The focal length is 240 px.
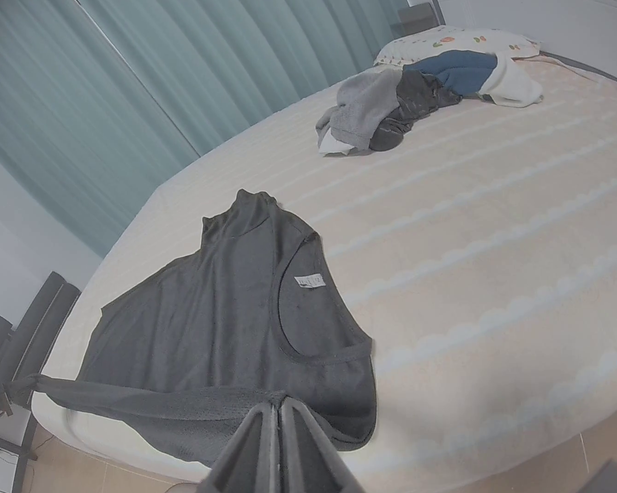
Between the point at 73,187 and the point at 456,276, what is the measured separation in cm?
260.5

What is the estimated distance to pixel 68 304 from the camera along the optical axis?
1445 millimetres

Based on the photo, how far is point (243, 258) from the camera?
1.192 feet

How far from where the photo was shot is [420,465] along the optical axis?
0.402 feet

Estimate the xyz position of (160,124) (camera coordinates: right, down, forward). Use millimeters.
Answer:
(-984, -881, 1386)

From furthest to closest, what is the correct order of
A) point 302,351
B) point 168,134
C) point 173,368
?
1. point 168,134
2. point 173,368
3. point 302,351

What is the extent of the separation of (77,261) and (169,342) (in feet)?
8.349

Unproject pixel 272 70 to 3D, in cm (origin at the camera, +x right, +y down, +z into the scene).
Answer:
(-18.7, -109.1, 130.4)

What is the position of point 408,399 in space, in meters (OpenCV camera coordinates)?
(0.081, 0.114, 0.156)

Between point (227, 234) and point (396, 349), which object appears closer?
point (396, 349)

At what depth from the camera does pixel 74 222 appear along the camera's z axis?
1711 mm

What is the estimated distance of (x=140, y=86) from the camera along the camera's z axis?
119.8cm

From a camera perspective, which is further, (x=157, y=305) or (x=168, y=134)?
(x=168, y=134)

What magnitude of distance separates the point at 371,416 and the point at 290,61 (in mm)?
1700

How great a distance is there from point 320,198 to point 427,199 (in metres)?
0.170

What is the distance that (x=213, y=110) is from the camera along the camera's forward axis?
1.395m

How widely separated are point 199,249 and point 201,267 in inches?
2.60

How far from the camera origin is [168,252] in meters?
0.533

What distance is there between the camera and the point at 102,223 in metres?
1.797

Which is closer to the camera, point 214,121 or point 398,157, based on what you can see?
point 398,157

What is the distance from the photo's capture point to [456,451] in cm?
11.9

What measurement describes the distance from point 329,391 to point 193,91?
5.754 ft

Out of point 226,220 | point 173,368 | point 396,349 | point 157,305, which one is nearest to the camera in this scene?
point 396,349
